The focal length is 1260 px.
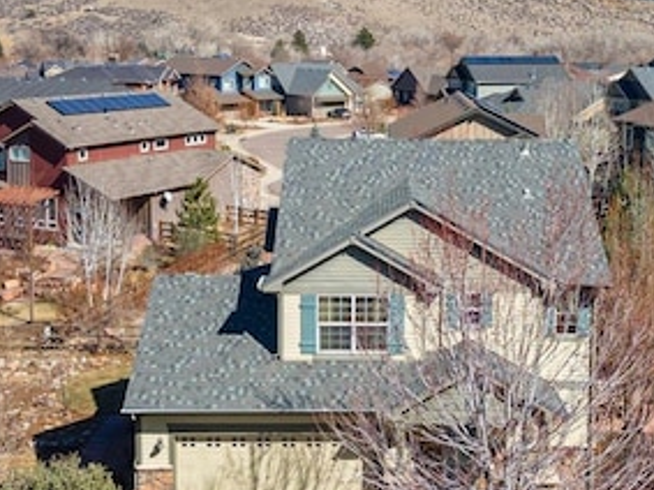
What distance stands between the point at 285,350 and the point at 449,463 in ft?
11.4

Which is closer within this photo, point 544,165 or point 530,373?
point 530,373

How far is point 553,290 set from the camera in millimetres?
16327

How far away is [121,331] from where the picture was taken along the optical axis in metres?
31.8

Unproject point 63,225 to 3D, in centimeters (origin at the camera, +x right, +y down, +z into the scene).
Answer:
(-913, -65, 4474)

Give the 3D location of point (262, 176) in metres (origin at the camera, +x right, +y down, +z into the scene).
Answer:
(-2.86, -3.02, 56.78)

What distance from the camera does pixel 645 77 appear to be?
2269 inches

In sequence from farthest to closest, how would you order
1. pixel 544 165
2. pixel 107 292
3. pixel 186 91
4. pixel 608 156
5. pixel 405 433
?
pixel 186 91 → pixel 608 156 → pixel 107 292 → pixel 544 165 → pixel 405 433

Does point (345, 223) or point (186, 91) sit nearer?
point (345, 223)

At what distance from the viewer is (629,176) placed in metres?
33.0

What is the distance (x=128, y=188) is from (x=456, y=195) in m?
24.6

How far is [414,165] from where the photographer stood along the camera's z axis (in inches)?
902

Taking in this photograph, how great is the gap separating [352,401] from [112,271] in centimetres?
2002

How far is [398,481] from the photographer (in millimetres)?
15886

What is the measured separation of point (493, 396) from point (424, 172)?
7.41 metres

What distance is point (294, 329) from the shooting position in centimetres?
2039

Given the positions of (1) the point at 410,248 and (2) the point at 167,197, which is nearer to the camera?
(1) the point at 410,248

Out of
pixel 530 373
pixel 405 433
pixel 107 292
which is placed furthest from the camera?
pixel 107 292

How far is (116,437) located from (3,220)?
21510 millimetres

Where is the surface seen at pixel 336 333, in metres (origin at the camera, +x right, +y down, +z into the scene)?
(0.15, 1.44, 20.41)

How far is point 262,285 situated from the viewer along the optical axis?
20.1m

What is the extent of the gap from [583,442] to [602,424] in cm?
217

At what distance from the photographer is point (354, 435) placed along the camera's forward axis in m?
19.2
